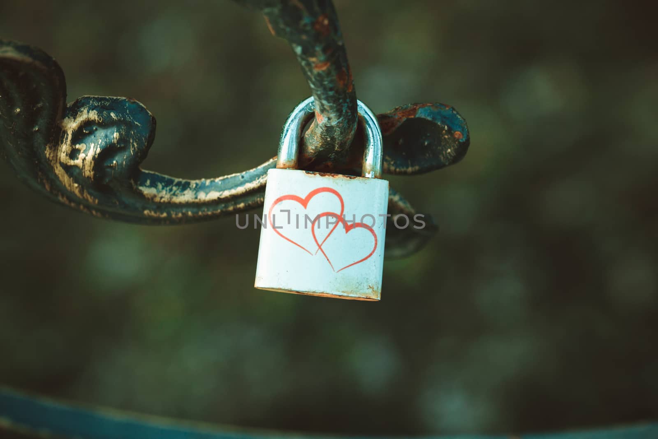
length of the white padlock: 62mm
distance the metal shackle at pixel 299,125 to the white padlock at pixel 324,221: 32mm
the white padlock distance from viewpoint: 232mm
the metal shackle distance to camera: 232mm
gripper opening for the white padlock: 39mm
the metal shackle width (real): 32mm
